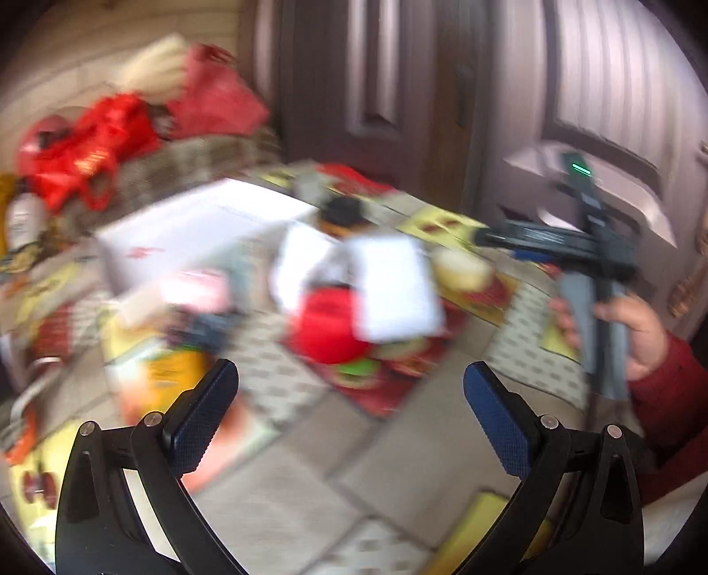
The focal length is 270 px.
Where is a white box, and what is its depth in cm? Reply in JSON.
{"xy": [195, 230], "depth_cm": 38.9}
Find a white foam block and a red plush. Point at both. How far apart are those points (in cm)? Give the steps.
White foam block: pixel (392, 294), depth ≈ 18.4 cm
Red plush: pixel (328, 327), depth ≈ 19.2 cm
Offset across the image ≈ 5.0 cm
Depth offset = 19.2 − 18.4 = 0.8 cm
Straight-line distance = √(offset across the image² + depth offset²) = √(5.0² + 0.8²) = 5.1 cm
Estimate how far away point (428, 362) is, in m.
0.22
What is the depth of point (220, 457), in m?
0.14
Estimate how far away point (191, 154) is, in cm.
60.5
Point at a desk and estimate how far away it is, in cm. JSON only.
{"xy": [283, 496], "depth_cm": 12.9}
